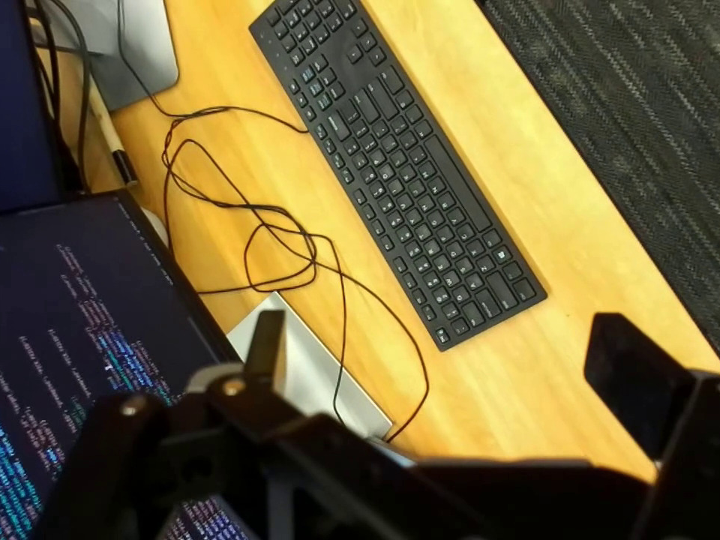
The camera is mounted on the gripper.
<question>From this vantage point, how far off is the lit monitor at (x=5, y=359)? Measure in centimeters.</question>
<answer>46.1 cm</answer>
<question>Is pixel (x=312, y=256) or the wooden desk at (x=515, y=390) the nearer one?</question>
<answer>the wooden desk at (x=515, y=390)</answer>
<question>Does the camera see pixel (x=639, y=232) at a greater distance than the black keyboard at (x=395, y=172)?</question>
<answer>yes</answer>
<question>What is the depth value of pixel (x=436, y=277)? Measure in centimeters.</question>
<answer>60.5 cm</answer>
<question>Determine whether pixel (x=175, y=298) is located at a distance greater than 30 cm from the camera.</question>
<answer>yes</answer>
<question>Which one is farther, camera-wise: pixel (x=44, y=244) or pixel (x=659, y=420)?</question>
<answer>pixel (x=44, y=244)</answer>
